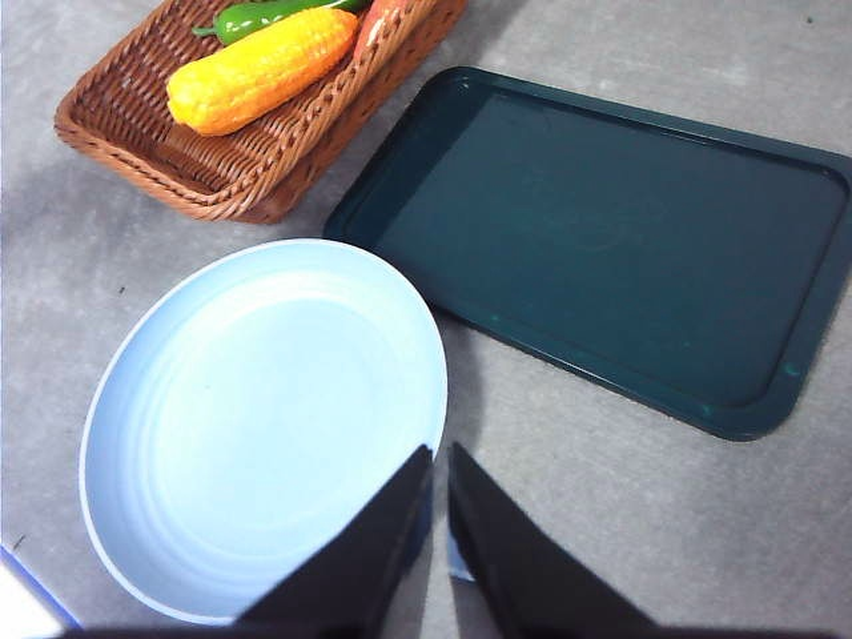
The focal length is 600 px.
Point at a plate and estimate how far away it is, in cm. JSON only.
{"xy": [266, 426], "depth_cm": 32.2}
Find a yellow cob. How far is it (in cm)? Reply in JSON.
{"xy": [261, 68], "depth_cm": 38.9}
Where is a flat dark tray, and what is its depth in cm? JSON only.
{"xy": [614, 241], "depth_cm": 31.7}
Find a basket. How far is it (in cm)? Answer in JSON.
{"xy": [199, 167], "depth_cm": 40.7}
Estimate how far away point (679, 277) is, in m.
0.300
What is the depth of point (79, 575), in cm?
31.1
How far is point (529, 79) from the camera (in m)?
0.389
